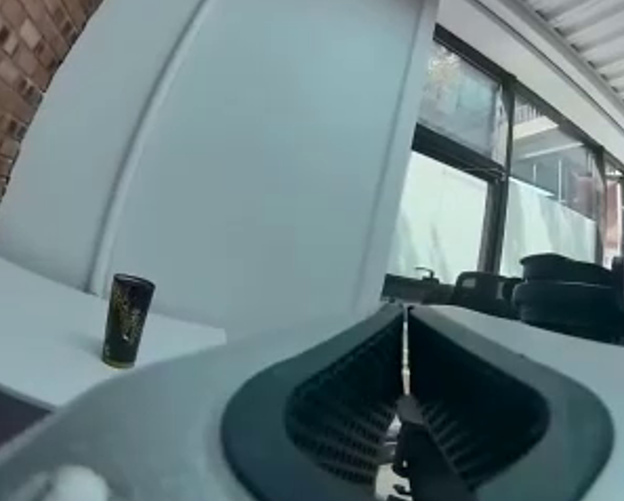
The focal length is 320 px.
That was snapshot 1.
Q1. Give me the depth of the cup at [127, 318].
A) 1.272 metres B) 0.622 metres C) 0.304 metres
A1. B) 0.622 metres

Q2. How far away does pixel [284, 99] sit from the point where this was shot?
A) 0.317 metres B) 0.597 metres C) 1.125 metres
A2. C) 1.125 metres

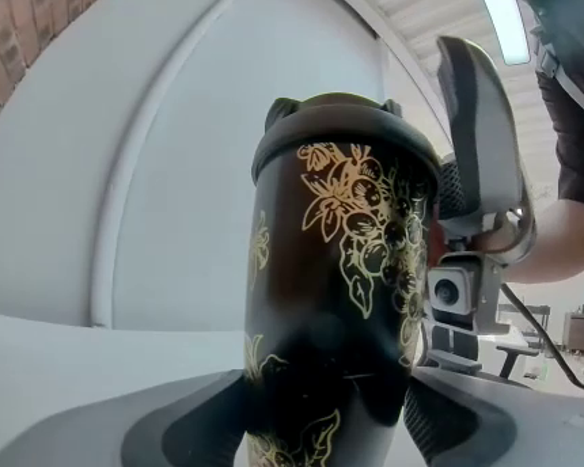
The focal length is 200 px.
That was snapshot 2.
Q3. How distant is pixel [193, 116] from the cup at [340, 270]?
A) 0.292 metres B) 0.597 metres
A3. B) 0.597 metres

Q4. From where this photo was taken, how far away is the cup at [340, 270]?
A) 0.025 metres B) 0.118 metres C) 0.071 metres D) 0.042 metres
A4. C) 0.071 metres

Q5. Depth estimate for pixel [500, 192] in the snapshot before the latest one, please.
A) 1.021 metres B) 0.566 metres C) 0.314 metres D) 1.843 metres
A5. D) 1.843 metres

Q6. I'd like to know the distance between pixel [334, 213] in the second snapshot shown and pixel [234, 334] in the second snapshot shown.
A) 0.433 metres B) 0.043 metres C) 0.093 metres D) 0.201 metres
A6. A) 0.433 metres

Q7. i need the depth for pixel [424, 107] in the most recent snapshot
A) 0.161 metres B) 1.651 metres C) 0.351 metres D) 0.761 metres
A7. B) 1.651 metres

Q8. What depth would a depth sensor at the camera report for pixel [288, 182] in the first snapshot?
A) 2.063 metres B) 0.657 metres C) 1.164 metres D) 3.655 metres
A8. C) 1.164 metres

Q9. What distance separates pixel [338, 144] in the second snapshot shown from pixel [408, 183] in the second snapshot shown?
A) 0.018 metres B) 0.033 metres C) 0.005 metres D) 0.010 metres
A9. B) 0.033 metres

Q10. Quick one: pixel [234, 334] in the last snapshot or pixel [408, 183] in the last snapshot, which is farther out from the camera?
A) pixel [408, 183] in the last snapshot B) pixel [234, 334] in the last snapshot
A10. B) pixel [234, 334] in the last snapshot

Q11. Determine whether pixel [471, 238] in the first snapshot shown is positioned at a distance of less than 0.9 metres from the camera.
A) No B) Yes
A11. A) No

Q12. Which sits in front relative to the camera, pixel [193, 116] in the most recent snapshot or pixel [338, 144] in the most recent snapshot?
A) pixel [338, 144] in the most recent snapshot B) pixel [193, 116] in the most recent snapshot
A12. A) pixel [338, 144] in the most recent snapshot

